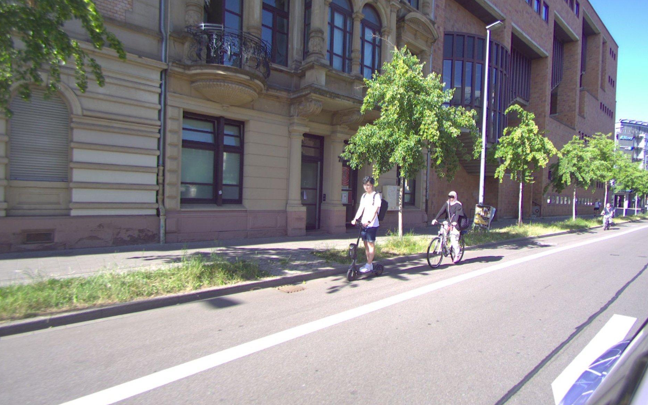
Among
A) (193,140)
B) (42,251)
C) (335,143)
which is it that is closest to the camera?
(42,251)

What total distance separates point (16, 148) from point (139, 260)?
373cm

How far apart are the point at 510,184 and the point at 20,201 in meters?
27.8

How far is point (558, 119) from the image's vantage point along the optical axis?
96.8ft

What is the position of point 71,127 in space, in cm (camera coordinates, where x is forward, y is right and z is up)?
(786, -583, 166)

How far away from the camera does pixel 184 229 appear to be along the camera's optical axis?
30.5 ft

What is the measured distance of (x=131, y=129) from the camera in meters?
8.46

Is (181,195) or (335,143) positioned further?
(335,143)

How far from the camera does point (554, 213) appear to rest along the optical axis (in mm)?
29726

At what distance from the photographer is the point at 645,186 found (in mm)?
43032

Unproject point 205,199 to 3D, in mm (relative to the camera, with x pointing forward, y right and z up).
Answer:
(10048, -3464, 89)

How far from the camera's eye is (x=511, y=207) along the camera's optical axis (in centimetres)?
2617

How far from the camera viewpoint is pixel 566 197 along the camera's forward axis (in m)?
31.9

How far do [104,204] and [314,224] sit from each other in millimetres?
6756

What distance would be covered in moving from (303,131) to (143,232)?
5.69 m

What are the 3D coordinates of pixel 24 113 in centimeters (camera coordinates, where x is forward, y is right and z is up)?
(748, -659, 188)

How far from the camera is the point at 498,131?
18886mm

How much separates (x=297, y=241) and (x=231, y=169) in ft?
9.82

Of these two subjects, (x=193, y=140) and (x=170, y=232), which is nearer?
(x=170, y=232)

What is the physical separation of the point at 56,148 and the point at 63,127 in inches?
20.1

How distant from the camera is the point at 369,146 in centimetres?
985

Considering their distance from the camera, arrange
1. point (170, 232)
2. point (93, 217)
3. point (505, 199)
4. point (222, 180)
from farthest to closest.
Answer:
point (505, 199), point (222, 180), point (170, 232), point (93, 217)

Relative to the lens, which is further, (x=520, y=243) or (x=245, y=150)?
(x=520, y=243)
